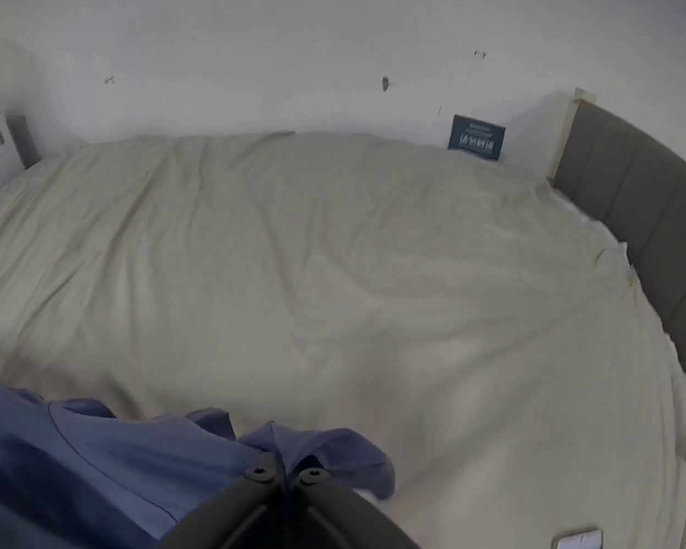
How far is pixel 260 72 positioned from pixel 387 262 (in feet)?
2.60

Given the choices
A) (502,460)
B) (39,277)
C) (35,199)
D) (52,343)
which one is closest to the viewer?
(502,460)

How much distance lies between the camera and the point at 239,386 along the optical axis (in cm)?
28.4

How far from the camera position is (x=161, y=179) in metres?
0.62

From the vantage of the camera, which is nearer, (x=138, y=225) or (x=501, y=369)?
(x=501, y=369)

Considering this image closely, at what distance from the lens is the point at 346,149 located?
31.00 inches

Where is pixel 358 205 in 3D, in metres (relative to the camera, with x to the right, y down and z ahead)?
(0.030, -0.122, 0.555)

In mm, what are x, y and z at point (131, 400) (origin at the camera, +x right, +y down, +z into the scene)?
(-215, 126, 252)

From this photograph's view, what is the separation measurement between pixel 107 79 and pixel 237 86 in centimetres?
53.9

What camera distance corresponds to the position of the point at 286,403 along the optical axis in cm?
27.6

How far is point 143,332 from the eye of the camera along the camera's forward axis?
314mm

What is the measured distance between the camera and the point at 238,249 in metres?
0.44

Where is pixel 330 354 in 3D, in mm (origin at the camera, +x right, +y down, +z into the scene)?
(-12, 83, 321)

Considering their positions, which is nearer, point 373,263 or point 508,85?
point 373,263

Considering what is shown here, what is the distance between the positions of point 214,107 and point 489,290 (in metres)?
0.99

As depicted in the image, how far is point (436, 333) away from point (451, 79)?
834 mm

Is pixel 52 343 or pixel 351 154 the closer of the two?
pixel 52 343

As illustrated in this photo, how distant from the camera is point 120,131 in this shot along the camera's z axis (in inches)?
37.49

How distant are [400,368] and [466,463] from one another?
0.12 m

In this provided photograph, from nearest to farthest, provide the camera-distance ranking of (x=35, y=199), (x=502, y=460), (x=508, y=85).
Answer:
(x=502, y=460) → (x=35, y=199) → (x=508, y=85)

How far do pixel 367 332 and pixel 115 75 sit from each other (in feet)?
4.11

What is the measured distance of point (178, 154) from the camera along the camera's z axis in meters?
0.74

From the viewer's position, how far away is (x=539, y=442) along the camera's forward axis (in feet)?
0.85
